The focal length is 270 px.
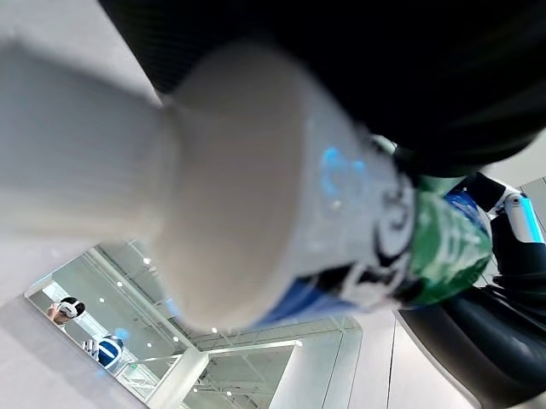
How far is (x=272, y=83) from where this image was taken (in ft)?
0.22

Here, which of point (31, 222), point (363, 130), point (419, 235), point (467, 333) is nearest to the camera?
point (31, 222)

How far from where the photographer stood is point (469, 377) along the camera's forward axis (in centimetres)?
20.0

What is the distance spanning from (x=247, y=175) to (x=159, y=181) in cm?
2.4

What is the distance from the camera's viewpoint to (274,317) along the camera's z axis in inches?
3.34

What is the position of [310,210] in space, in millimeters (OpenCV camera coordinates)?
(9, -2, 72)

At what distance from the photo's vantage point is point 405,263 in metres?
0.12

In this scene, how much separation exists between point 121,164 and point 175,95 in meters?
0.02

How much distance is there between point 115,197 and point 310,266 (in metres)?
0.06

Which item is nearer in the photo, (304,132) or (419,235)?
(304,132)

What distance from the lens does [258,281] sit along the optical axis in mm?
73

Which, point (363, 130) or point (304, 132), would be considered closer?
point (304, 132)

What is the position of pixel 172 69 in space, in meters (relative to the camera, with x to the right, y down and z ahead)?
(-0.027, -0.038, 0.068)

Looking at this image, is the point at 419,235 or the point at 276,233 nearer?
the point at 276,233

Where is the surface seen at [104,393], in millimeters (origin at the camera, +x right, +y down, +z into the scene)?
(-293, 294, 450)

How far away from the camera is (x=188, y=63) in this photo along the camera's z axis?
0.07 metres

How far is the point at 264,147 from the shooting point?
0.07m

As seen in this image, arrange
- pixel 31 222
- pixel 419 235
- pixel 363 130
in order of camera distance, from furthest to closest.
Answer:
pixel 419 235, pixel 363 130, pixel 31 222

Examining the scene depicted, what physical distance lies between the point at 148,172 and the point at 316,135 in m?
0.04

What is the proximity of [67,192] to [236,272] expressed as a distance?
43 millimetres

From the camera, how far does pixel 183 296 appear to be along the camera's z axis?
8.0 cm

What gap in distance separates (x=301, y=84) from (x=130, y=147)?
0.148ft

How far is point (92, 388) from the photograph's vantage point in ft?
1.45
